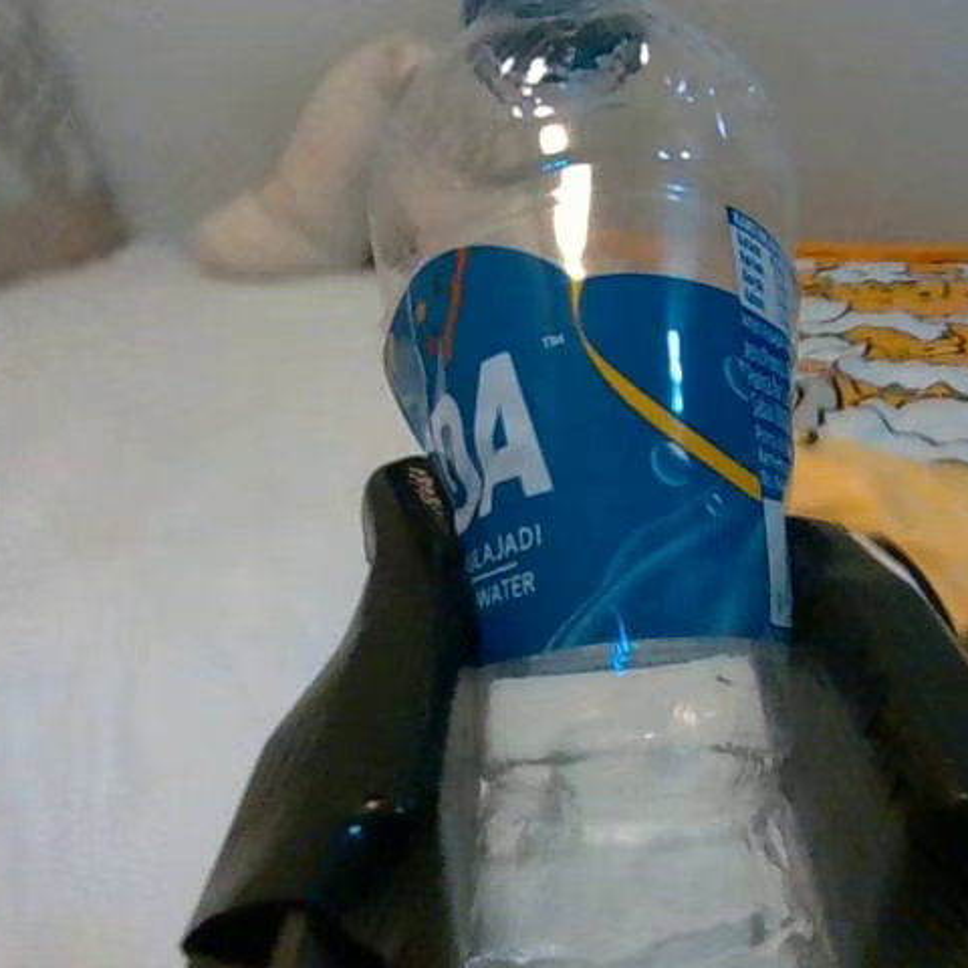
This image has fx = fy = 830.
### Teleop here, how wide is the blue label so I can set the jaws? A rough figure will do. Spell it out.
four centimetres

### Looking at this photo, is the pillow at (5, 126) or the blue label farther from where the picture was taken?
the pillow

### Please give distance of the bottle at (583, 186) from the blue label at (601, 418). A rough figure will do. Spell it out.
three centimetres

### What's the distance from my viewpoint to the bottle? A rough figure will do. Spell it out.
nine centimetres

